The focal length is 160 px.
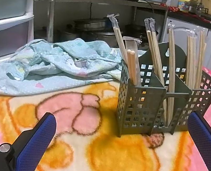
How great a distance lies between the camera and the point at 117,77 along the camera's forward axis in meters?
0.444

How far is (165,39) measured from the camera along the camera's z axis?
1.460m

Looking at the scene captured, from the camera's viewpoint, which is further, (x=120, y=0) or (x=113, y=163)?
(x=120, y=0)

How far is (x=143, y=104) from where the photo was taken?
10.01 inches

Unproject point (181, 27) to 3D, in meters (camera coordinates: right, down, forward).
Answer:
(0.701, -0.530, 1.312)

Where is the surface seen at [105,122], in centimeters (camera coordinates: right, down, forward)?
(-0.2, 7.3, 31.3)

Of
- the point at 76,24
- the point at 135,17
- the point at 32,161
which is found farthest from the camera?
the point at 135,17

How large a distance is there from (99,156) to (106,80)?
0.787 feet

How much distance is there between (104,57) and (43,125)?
0.393 m

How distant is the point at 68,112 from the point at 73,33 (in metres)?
0.758

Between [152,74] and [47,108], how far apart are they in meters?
0.224

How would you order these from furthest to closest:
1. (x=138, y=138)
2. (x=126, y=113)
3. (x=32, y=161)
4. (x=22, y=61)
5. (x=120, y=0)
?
(x=120, y=0), (x=22, y=61), (x=138, y=138), (x=126, y=113), (x=32, y=161)

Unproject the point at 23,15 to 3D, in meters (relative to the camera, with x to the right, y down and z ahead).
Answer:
(-0.354, -0.287, 0.576)

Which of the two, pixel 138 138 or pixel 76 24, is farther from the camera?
pixel 76 24

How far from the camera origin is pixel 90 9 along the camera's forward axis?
1180 millimetres

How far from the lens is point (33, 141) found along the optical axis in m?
0.082

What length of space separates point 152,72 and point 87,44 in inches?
13.20

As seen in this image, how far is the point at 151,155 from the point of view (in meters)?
0.251

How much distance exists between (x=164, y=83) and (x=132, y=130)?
0.117 metres

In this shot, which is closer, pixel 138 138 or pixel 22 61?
pixel 138 138

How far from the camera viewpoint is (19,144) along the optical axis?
0.249 ft

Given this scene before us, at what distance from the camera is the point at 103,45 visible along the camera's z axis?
1.702 feet

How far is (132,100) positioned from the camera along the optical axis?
0.249m
